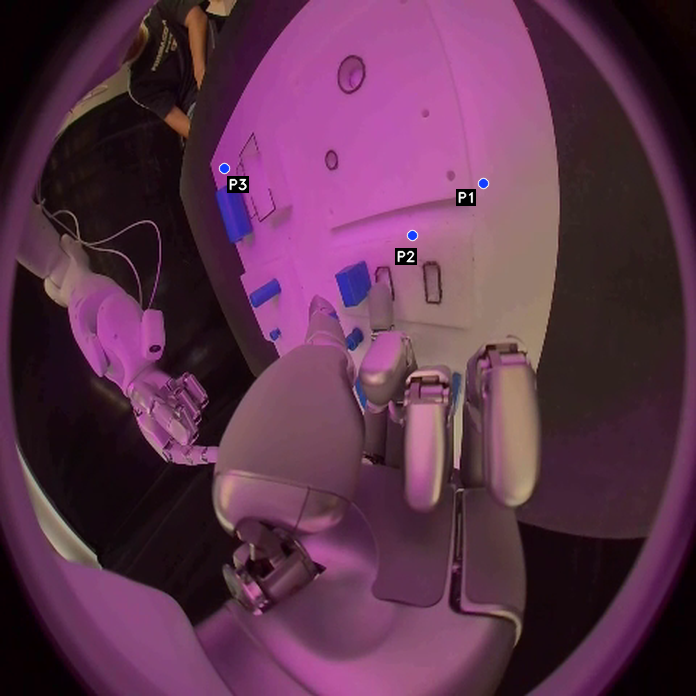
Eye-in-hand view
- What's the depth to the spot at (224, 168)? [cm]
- Maybe 20.4 cm.
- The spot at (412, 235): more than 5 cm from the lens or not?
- yes
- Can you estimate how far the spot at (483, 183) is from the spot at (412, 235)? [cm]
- I get 5.1 cm.
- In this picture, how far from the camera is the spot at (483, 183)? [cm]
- That's 7.6 cm.
